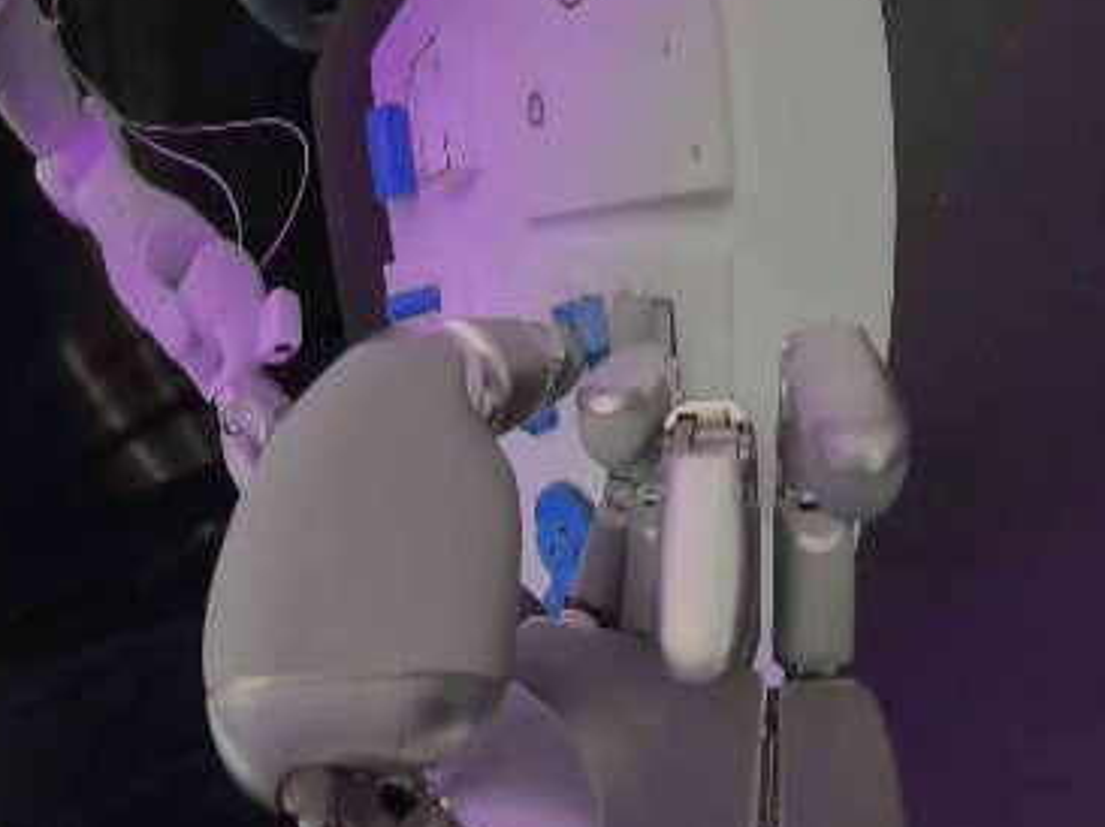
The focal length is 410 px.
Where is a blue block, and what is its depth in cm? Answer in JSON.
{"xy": [390, 152], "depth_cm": 27.2}
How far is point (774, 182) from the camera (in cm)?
10.9
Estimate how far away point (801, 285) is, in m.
0.11
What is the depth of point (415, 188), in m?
0.29
